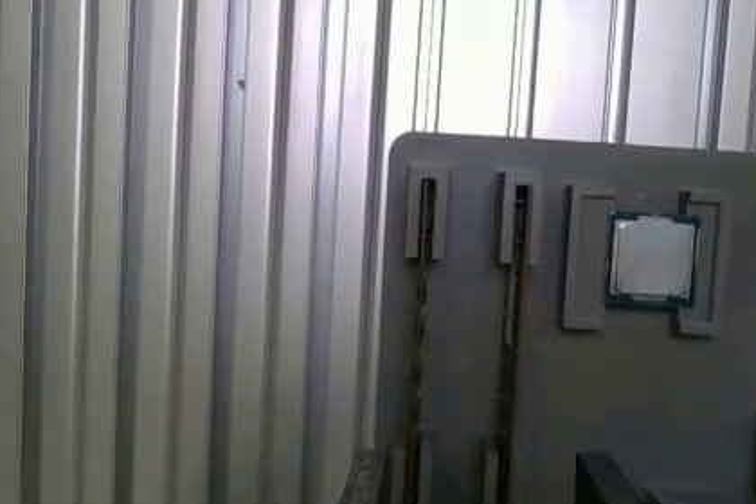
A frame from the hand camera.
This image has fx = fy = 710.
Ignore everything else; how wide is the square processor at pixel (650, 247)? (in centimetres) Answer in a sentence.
The real width of the square processor at pixel (650, 247) is roughly 3.5 centimetres.
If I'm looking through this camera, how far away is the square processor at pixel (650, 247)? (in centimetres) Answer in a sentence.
The z-distance from the camera to the square processor at pixel (650, 247) is 27.9 centimetres.
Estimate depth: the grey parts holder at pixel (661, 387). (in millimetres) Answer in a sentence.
In camera coordinates, the grey parts holder at pixel (661, 387) has a depth of 295 millimetres.
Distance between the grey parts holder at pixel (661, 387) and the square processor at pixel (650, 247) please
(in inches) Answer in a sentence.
The real-world distance between the grey parts holder at pixel (661, 387) and the square processor at pixel (650, 247) is approximately 2.4 inches.
